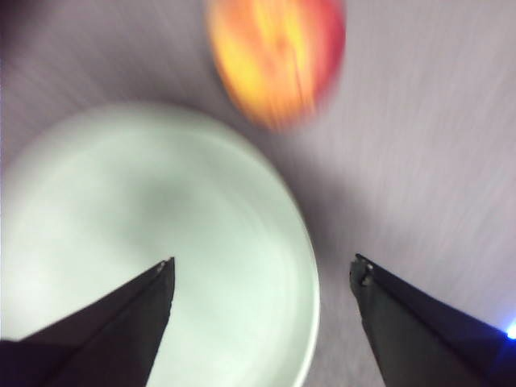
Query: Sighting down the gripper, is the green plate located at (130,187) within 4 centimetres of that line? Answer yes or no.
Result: No
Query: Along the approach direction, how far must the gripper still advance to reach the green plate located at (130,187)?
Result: 12.1 centimetres
